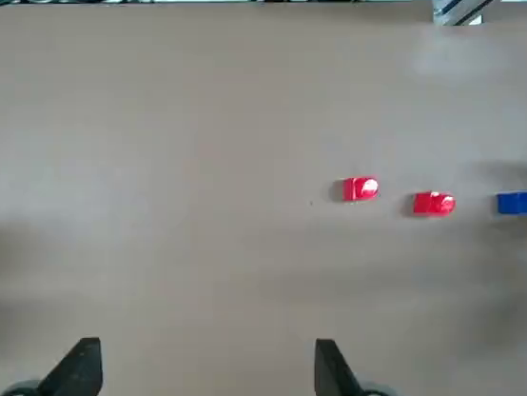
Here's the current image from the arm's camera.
Operator: Suppose the robot spins its wrist half a turn around the camera's viewing axis. Would the blue block near (517, 203) then appear right or left of the red block near (432, 203)?
Robot: Left
Operator: If a crop mistakenly cut the red block near (432, 203) out of the photo, which half was kept, right or left?
Robot: Left
Operator: To centre the blue block near (517, 203) in the next shot, should the wrist yaw left or right?
Robot: Right
